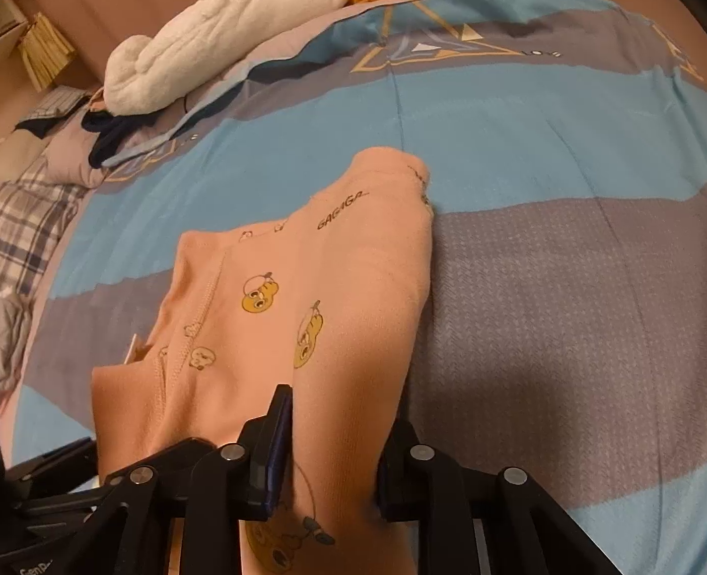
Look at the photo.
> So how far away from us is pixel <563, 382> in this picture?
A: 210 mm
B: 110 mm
B
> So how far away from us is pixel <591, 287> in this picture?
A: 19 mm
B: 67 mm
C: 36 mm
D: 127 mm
D
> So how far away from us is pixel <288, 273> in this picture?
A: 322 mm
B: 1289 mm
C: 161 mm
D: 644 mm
C
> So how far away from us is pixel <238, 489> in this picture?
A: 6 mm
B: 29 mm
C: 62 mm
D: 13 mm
C
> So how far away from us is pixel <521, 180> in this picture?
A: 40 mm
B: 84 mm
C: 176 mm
C
